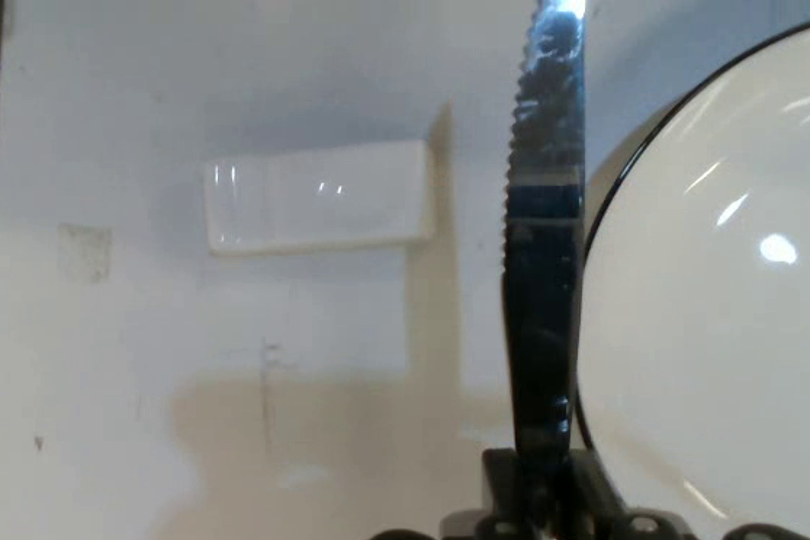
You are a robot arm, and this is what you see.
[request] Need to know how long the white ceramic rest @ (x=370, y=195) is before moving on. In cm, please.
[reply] 7.4 cm
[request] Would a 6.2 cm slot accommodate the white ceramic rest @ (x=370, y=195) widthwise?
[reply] Yes
